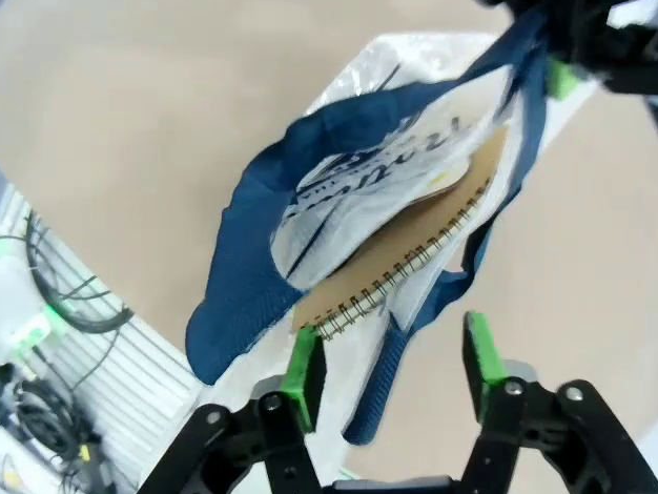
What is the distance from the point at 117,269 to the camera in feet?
1.209

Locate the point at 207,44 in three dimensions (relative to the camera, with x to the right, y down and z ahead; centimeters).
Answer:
(-11.9, -20.1, 33.1)

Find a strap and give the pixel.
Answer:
(373, 388)

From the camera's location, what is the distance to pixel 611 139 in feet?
1.138

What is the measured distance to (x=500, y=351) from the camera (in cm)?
39.9

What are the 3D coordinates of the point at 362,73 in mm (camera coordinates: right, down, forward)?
(32, -166, 341)

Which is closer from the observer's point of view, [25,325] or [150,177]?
[150,177]

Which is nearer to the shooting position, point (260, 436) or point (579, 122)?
point (260, 436)

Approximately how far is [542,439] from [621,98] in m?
0.450

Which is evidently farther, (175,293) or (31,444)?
(31,444)

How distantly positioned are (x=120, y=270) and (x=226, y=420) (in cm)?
34.1

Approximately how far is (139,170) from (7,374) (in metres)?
0.706

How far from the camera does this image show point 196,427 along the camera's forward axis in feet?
0.288

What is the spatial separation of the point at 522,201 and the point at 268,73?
28.7cm

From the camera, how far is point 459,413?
1.362 feet

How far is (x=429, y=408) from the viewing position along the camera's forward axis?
0.412 meters

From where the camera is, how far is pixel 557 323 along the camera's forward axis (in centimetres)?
39.2

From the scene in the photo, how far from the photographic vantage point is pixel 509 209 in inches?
14.45
